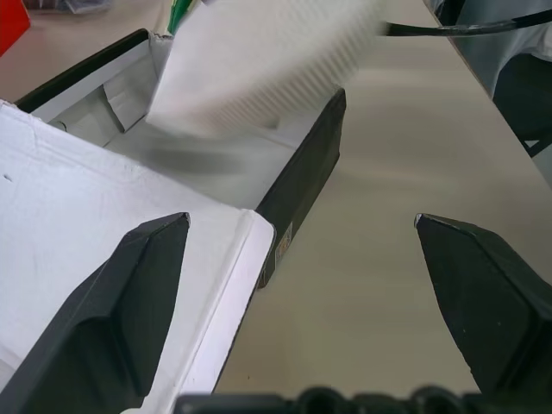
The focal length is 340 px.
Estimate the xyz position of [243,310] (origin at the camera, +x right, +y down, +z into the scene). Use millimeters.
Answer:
(-13, 42, 138)

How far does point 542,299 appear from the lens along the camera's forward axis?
0.06 meters

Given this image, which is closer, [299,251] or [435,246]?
[435,246]

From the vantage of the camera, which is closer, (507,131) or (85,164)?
(85,164)

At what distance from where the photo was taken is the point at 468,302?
0.08m

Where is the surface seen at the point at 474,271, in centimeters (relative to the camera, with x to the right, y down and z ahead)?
(4.4, 1.4, 7.5)

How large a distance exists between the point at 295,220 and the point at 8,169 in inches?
6.41

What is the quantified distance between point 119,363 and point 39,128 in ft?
0.56

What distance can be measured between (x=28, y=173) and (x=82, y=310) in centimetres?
15.5

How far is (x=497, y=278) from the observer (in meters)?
0.07

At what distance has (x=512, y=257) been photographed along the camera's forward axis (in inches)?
2.89

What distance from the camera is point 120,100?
0.874ft

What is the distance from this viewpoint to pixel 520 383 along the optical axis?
63mm

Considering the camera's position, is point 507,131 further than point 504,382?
Yes

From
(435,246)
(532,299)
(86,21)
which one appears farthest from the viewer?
(86,21)

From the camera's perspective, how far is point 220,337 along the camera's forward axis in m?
0.13

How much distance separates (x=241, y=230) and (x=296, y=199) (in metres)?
0.06

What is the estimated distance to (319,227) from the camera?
23.7cm

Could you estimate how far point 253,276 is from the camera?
0.466 ft

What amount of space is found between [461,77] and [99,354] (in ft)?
1.37

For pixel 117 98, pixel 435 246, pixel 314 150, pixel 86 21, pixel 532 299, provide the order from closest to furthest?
pixel 532 299, pixel 435 246, pixel 314 150, pixel 117 98, pixel 86 21

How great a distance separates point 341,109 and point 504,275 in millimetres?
175

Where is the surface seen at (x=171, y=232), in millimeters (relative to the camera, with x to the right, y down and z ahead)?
(-27, 6, 87)
